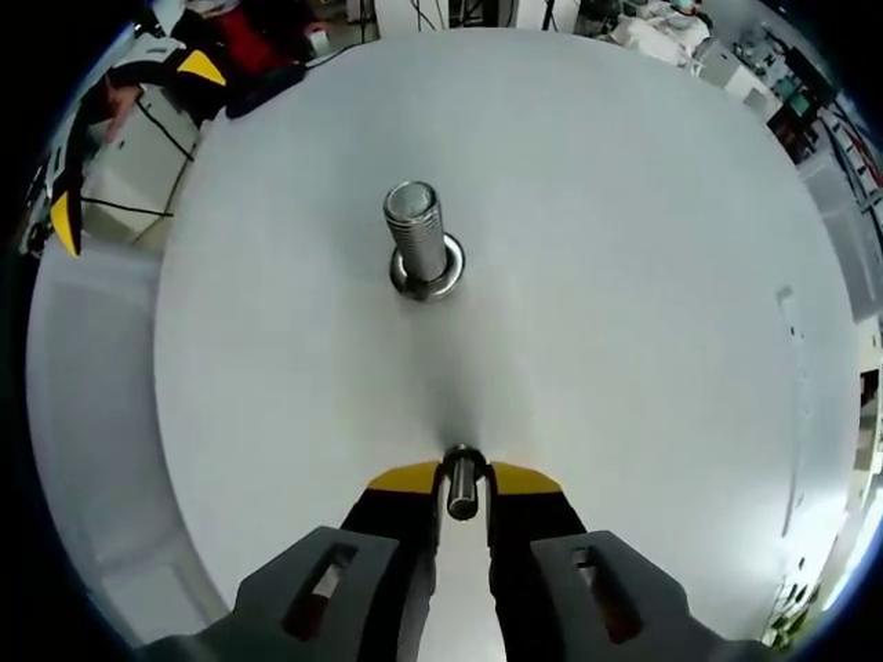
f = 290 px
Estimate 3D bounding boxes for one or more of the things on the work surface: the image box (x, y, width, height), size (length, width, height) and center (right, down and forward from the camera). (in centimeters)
1. silver metal bolt: [384, 181, 81, 120], [3.6, 2.5, 6.8], [-0.7, -3.1, 12.1] cm

